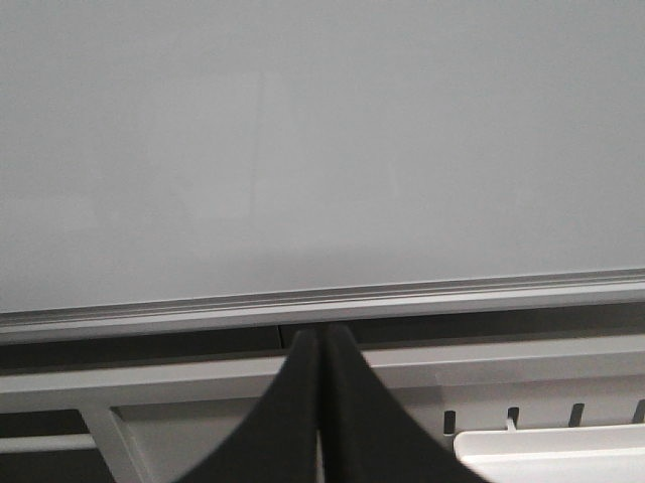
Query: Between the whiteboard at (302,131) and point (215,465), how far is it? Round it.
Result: 7 inches
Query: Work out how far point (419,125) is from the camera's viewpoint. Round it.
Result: 9 inches
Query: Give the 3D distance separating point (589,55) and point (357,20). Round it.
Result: 4 inches
